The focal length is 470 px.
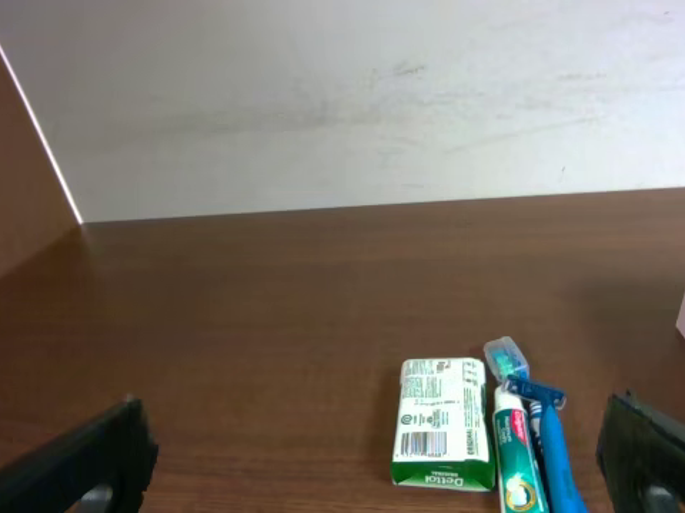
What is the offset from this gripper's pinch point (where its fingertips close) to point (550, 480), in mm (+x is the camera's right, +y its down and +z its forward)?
(103, 85, 141)

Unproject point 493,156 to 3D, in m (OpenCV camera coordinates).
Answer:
(0.190, -0.127, 0.571)

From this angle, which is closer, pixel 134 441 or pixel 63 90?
pixel 134 441

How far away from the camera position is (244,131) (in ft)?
2.008

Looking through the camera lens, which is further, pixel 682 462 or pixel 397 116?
pixel 397 116

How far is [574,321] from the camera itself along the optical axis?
14.45 inches

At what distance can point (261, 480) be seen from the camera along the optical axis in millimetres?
287

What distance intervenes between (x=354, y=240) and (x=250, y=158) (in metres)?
0.193

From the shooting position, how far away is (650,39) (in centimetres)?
47.5

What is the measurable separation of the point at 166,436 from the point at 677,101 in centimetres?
61.5

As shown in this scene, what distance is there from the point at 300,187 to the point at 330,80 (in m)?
0.148

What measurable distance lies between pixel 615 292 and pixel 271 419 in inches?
12.13

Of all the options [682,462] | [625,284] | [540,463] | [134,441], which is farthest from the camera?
[625,284]

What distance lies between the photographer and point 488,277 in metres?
0.442

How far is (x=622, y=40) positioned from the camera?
0.481 m

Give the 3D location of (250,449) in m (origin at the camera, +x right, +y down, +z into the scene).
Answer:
(-0.060, 0.128, 0.310)

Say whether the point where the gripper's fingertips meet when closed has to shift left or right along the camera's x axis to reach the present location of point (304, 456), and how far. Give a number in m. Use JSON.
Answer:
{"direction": "left", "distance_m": 0.030}

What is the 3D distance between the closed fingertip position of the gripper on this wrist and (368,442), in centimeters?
22.2

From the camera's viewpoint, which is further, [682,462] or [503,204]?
[503,204]

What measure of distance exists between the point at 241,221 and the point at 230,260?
10.7 cm

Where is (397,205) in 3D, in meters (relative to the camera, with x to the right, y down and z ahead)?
(0.075, -0.068, 0.621)

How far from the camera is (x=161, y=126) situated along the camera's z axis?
0.628 meters

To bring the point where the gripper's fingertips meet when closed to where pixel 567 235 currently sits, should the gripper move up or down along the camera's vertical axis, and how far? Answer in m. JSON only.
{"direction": "up", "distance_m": 0.056}

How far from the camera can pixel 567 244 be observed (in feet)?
1.543

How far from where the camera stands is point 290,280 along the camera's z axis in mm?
494

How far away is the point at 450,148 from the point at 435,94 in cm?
6.9

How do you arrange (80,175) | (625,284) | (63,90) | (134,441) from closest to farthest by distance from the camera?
(134,441) → (625,284) → (63,90) → (80,175)
